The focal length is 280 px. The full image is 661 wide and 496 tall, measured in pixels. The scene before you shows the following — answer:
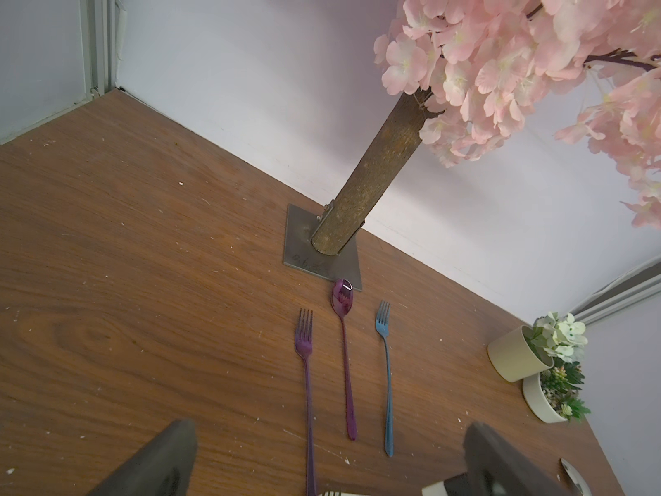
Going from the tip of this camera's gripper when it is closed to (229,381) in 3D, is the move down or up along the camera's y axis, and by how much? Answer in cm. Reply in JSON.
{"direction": "down", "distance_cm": 7.9}

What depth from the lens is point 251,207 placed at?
1.644ft

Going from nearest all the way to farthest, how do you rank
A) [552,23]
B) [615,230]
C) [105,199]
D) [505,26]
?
[552,23] < [505,26] < [105,199] < [615,230]

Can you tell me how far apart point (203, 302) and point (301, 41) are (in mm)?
408

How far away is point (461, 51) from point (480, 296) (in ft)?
2.255

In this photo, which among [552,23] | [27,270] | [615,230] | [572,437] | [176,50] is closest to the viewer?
[552,23]

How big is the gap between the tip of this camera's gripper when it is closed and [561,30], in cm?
25.5

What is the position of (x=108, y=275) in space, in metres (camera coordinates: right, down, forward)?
(-0.244, 0.029, 0.301)

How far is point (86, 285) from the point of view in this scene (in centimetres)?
28.3

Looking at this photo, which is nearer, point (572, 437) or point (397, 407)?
point (397, 407)

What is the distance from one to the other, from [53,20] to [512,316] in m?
1.096

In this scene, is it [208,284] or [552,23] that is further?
[208,284]

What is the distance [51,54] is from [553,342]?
35.00 inches

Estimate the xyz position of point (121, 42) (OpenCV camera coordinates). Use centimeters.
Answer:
(-34.3, -31.2, 47.8)

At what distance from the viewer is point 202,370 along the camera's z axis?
28.6cm

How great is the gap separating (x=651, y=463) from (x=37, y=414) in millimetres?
1038

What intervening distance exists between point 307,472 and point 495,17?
16.04 inches

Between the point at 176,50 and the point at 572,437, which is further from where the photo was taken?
the point at 572,437

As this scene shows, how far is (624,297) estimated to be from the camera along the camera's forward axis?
734 mm

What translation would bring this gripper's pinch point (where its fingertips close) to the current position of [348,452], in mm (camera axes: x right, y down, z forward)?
(21, 166, 217)

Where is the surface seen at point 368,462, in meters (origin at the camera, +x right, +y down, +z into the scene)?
(0.045, 0.237, 0.313)

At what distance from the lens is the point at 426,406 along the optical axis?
1.361 feet

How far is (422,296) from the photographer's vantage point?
0.613 m

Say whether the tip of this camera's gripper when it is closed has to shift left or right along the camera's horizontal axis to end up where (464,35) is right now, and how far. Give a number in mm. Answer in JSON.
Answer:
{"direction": "right", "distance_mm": 108}

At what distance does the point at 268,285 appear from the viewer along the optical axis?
406mm

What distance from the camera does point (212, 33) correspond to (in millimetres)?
468

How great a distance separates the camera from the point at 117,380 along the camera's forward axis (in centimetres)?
24.3
